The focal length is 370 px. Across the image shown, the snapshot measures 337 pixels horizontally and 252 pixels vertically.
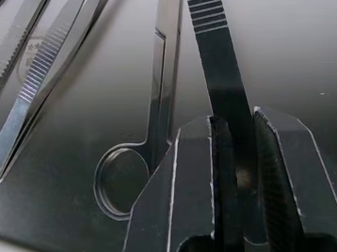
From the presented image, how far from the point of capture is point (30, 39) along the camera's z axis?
148mm

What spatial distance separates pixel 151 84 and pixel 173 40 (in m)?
0.018

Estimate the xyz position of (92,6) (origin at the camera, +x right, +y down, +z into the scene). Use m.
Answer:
(-0.029, -0.047, 0.143)

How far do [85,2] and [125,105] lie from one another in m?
0.049

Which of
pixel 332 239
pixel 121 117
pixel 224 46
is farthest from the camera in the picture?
pixel 121 117

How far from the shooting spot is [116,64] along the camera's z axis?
0.133 meters

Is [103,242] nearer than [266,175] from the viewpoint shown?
No

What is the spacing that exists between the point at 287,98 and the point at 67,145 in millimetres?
75

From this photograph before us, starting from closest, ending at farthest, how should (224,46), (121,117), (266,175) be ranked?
(266,175), (224,46), (121,117)

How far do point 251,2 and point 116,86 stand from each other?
5.6 cm

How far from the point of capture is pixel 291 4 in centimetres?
12.1

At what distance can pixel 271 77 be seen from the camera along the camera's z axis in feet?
0.381

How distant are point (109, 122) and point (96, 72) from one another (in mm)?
21

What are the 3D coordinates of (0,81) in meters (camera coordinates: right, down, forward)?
(-0.064, -0.017, 0.146)

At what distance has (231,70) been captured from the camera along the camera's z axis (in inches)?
4.04

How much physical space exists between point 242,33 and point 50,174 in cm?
8.0

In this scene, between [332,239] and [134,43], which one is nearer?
[332,239]

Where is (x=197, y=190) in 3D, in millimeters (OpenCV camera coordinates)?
(5, 11, 66)

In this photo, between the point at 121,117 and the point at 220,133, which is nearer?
the point at 220,133

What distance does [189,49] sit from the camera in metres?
0.126

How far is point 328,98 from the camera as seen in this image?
10.9cm

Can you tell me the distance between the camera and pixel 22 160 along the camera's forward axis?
0.133 meters

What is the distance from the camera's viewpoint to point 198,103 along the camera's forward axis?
12.0 centimetres
